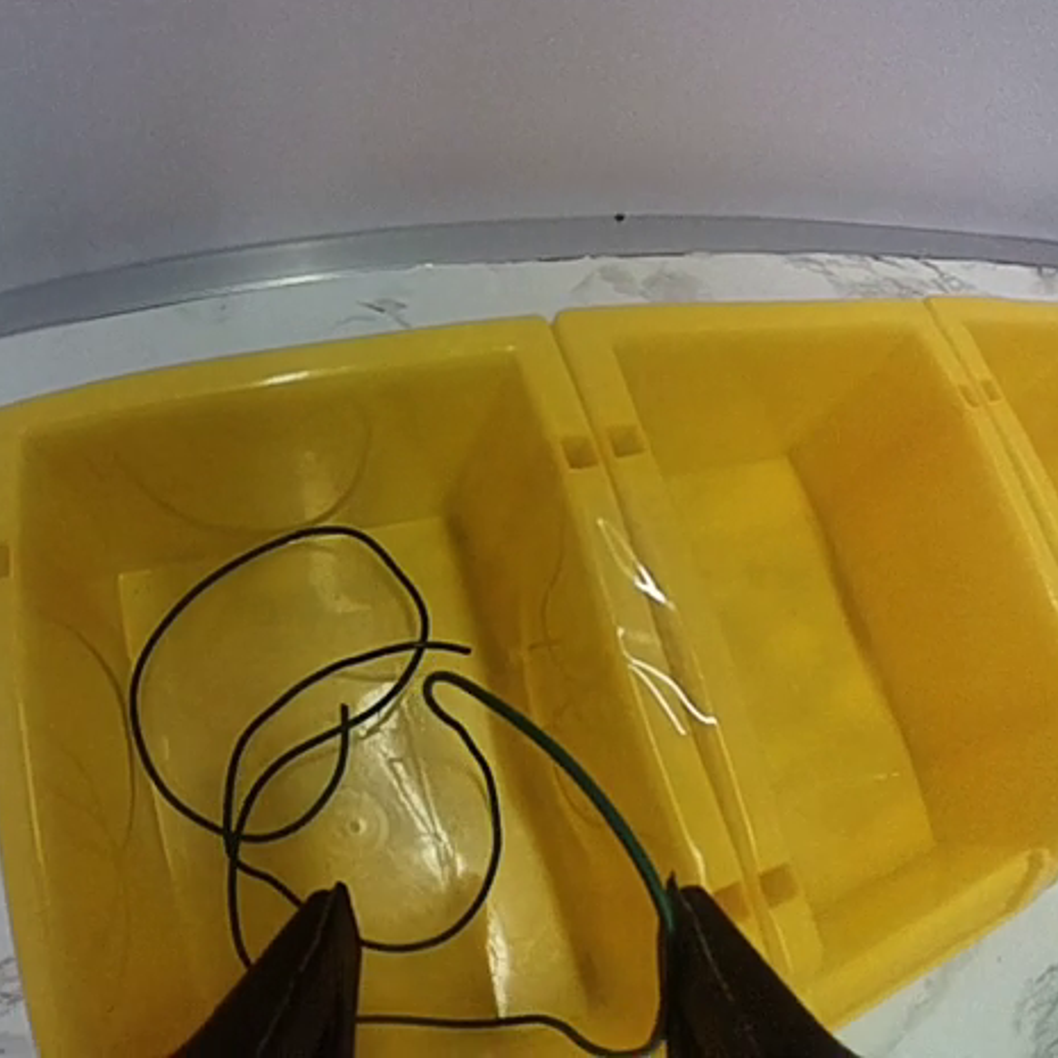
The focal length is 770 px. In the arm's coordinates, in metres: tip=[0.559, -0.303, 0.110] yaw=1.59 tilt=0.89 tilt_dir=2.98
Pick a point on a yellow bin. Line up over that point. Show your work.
Yellow bin: at (32, 649)
Spot straight below the gripper: (431, 899)
Offset right in the image ≈ -0.077 m
Offset up in the image ≈ 0.039 m
Image right, in the arm's axes = (cos(yaw), sin(yaw)) = (cos(1.59), sin(1.59)) = (-0.019, 1.000)
Image up, in the arm's axes = (-sin(yaw), cos(yaw)) = (-1.000, -0.019)
Move = offset right * image right + offset up * image up = -0.077 * (-0.019, 1.000) + 0.039 * (-1.000, -0.019) = (-0.038, -0.078) m
Target = tip + move = (0.559, -0.303) + (-0.038, -0.078) = (0.521, -0.381) m
Length of the move = sqrt((-0.038)^2 + (-0.078)^2) = 0.087 m
Lined up before the move (within 0.02 m)? 0.087 >= 0.02, so no
